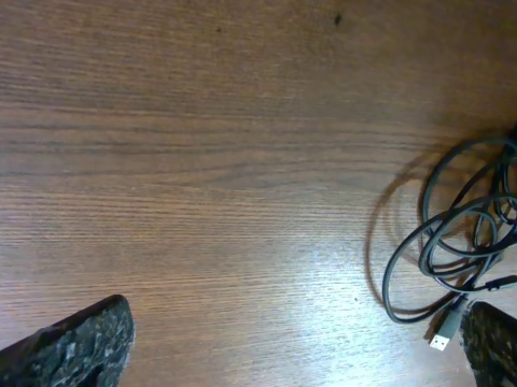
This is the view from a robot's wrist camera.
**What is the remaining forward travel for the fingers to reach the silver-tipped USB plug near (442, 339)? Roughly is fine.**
about 14 centimeters

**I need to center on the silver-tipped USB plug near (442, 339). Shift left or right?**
right

